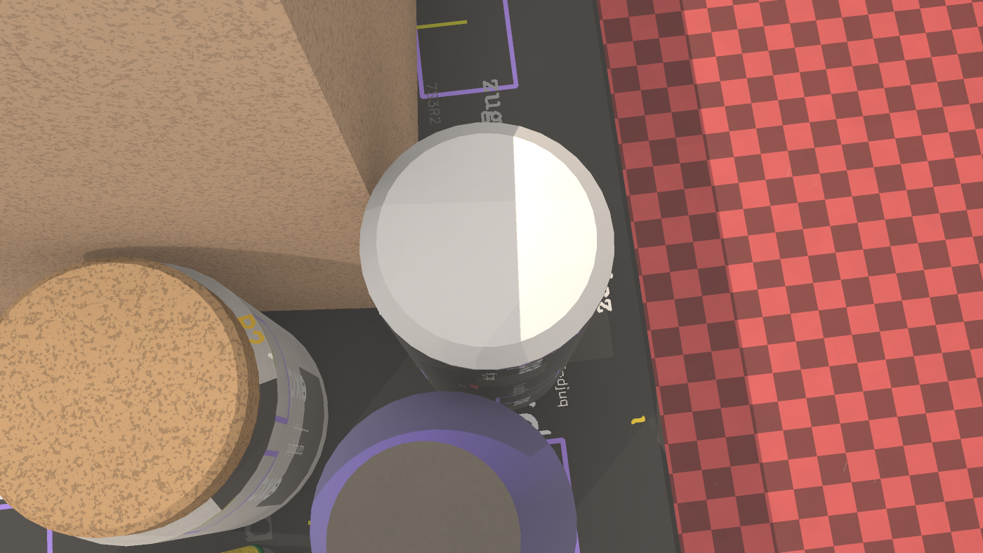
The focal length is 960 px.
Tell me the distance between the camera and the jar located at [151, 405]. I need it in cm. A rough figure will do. 22 centimeters
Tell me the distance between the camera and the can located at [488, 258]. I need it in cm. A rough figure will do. 19 centimeters
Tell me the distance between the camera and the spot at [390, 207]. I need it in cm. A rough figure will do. 20 centimeters
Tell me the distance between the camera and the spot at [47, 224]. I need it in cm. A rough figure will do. 22 centimeters
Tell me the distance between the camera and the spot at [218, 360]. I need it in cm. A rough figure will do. 23 centimeters
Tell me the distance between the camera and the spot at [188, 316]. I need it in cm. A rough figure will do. 23 centimeters
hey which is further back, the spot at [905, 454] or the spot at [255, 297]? the spot at [905, 454]
